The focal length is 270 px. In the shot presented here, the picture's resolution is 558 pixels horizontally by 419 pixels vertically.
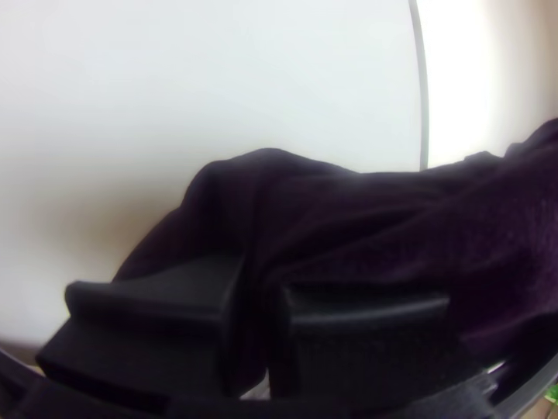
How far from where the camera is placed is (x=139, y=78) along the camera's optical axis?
0.293 meters

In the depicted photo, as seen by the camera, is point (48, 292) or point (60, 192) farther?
point (48, 292)

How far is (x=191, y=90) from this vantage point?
322 mm

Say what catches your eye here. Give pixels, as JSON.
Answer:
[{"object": "dark t-shirt", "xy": [382, 226]}]

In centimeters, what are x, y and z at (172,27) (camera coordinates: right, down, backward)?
(-14.0, -24.0, -27.3)

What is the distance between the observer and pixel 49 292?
1.276 feet

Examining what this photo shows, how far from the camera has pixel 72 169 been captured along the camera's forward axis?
31.6cm

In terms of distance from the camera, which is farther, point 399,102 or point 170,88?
point 399,102

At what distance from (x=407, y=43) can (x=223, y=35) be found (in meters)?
0.321

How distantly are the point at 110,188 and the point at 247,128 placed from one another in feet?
0.760

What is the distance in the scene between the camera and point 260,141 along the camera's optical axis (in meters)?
0.382

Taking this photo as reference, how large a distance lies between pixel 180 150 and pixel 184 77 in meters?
0.105

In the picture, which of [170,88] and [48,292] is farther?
[48,292]

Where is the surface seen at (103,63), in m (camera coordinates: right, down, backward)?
(-0.240, -0.195, -0.265)

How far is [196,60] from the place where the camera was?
305 millimetres

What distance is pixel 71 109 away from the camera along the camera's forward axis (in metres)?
0.278

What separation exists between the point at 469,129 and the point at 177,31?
0.627 m

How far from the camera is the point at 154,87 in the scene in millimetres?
305
